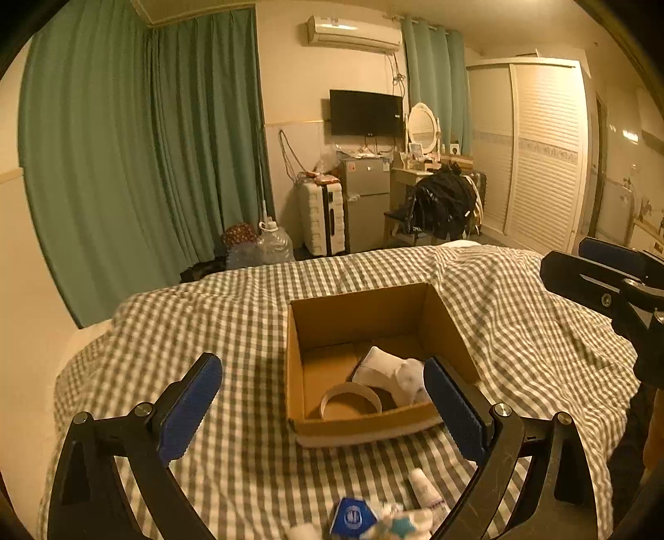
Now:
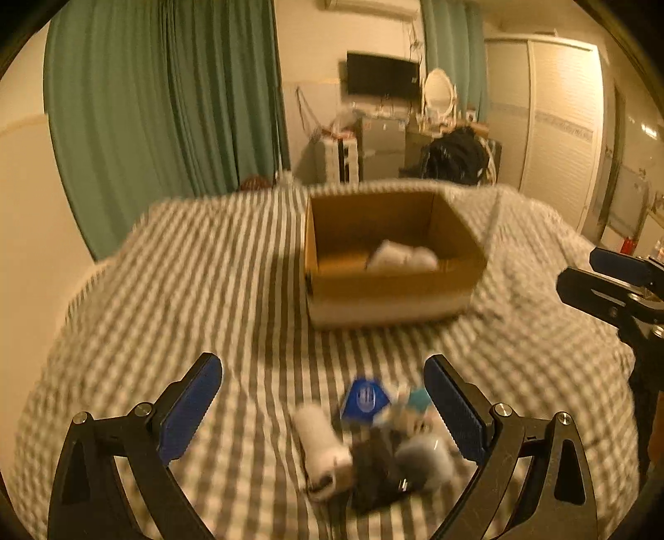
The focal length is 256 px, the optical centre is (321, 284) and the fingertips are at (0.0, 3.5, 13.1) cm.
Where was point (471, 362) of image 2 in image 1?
[457, 474]
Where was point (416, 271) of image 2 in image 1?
[400, 405]
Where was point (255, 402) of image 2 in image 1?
[251, 526]
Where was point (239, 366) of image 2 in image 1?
[232, 489]
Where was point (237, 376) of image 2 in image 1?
[231, 501]
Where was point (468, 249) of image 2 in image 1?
[460, 354]
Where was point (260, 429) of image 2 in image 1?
out of view
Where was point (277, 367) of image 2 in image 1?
[268, 486]
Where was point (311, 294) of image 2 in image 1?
[296, 431]
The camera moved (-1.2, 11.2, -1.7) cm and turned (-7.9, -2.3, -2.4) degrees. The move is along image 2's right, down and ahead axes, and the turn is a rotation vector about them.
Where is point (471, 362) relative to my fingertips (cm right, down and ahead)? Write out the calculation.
Same point in image 1: (457, 474)
Lens distortion: too large to triangulate
Depth by eye ≈ 24.2 cm
Right of the camera ≈ 16.8 cm
Down from the camera ≈ 8.8 cm
Offset = (right, down, depth) − fingertips = (16.8, 8.8, 24.2) − (0.0, 3.5, 13.1) = (16.8, 5.3, 11.1) cm
Is that point where the fingertips would close? no
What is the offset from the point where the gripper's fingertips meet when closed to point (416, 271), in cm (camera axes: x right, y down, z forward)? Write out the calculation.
Same point in image 1: (400, 405)
Lens distortion: too large to triangulate
Depth by eye ≈ 25.3 cm
Right of the camera ≈ 9.9 cm
Down from the camera ≈ -1.4 cm
Offset = (right, down, depth) − fingertips = (9.9, -1.4, 25.3) − (0.0, 3.5, 13.1) = (9.9, -4.9, 12.2) cm
Is that point where the fingertips would close? no
